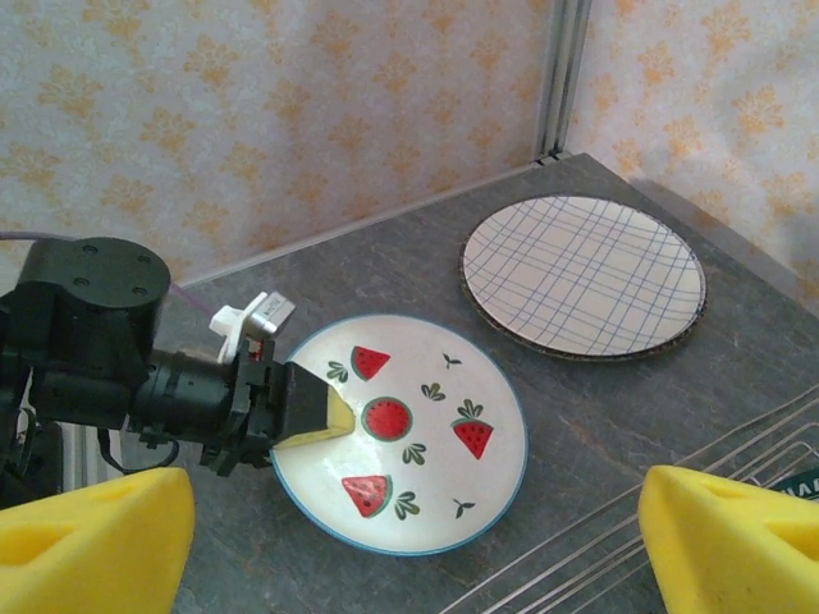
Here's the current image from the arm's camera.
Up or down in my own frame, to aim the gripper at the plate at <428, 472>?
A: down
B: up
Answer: A
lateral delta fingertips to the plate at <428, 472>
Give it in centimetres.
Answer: Right 1.0 centimetres.
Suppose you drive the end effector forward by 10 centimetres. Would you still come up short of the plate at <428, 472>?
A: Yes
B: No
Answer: A
